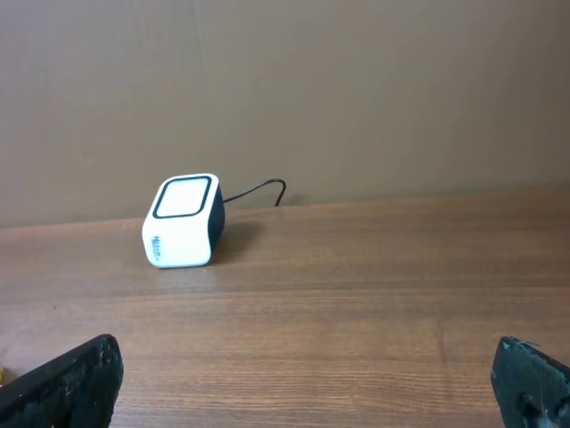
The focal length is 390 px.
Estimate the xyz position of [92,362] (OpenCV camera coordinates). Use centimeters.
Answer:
(-4.1, 3.2, 8.5)

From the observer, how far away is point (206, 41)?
57.2 cm

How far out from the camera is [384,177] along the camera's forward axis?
0.62 metres

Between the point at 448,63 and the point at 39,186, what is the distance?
0.72m

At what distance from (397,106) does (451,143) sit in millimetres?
104

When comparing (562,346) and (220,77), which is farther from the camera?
(220,77)

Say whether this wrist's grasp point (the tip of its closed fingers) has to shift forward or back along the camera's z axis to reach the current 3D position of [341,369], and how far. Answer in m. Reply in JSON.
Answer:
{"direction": "forward", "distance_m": 0.228}

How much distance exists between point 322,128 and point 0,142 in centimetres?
56.2

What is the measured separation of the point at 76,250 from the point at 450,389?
56.2cm

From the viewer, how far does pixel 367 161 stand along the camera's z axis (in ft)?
2.00

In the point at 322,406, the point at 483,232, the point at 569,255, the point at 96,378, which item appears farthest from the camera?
the point at 483,232

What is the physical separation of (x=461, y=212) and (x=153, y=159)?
50.0 cm

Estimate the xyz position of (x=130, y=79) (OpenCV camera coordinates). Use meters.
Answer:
(-0.241, -0.211, 0.613)

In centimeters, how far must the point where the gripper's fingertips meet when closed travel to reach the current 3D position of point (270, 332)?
29.6

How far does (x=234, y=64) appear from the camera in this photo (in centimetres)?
58.0

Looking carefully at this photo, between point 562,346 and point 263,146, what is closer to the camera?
point 562,346

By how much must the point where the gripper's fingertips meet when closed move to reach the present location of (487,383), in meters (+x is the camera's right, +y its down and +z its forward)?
(0.150, 0.096, 0.191)

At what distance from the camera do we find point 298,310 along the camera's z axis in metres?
0.40

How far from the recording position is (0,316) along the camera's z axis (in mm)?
478

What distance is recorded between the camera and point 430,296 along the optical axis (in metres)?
0.39

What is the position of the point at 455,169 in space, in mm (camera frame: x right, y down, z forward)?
(271, -71, 595)

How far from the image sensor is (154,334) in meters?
0.40

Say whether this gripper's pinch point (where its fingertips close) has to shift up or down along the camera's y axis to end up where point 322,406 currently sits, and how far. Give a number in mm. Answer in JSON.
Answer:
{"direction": "down", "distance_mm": 113}

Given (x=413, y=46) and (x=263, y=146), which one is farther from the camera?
(x=263, y=146)

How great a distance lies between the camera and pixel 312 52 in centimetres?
55.6

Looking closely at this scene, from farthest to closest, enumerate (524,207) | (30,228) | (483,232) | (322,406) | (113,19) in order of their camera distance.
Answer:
(30,228)
(113,19)
(524,207)
(483,232)
(322,406)

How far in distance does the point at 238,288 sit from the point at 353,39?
37.6cm
